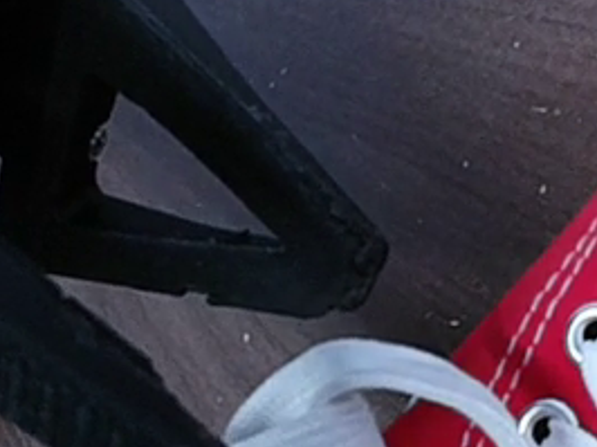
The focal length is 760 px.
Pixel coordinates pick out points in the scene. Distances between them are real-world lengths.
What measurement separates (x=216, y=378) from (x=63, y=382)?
14.0 cm

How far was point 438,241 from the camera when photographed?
0.583 ft

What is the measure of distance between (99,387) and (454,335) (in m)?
0.112

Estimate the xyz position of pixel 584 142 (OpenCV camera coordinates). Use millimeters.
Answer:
(65, -19, 166)

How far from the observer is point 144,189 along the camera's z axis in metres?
0.256

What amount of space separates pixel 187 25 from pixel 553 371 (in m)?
0.079

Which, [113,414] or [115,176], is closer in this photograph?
[113,414]

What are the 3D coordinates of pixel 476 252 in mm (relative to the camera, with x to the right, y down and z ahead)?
(41, 6, 171)

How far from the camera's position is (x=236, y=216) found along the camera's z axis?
0.731ft

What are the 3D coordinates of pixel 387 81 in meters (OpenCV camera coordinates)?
(0.025, -0.040, 0.211)

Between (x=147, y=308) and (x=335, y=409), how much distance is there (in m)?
0.149

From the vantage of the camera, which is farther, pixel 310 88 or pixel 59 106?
pixel 310 88

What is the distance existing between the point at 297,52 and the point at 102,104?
117 millimetres

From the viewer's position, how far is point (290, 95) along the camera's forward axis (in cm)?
23.2

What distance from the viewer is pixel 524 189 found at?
0.558 ft

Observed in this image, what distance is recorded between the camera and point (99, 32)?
121 mm

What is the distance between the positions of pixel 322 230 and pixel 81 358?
0.062 meters

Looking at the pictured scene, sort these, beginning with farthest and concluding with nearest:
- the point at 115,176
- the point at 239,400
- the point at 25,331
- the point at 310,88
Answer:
the point at 115,176 > the point at 310,88 > the point at 239,400 > the point at 25,331

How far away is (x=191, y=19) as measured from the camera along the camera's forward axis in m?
0.125

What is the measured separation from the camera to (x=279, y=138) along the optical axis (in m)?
0.119

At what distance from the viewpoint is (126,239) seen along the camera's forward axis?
5.42 inches

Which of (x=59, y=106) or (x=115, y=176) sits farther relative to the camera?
(x=115, y=176)

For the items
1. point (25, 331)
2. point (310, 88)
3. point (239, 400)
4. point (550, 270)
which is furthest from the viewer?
point (310, 88)
